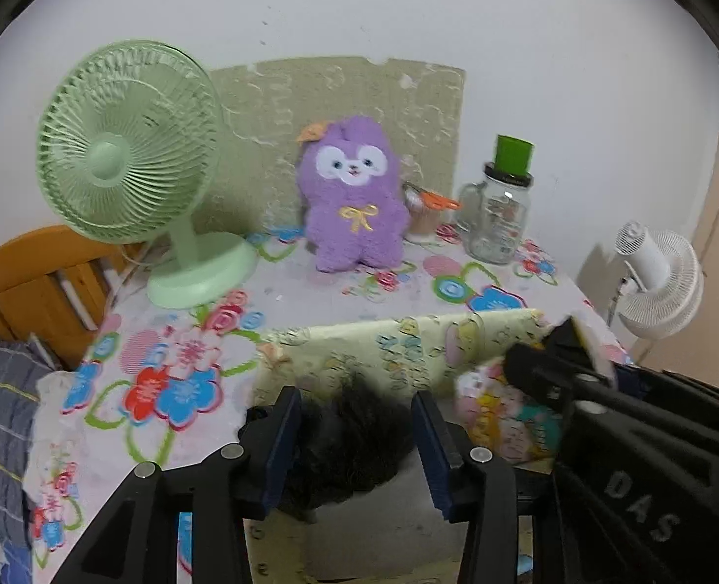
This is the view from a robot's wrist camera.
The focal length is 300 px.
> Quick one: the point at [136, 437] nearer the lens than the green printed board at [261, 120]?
yes
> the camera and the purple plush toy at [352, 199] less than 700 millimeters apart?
yes
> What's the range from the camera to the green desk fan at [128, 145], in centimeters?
17.8 centimeters
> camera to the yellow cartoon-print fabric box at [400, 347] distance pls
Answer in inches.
7.4 inches
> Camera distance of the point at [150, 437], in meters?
0.200 meters
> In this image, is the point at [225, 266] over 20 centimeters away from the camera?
yes
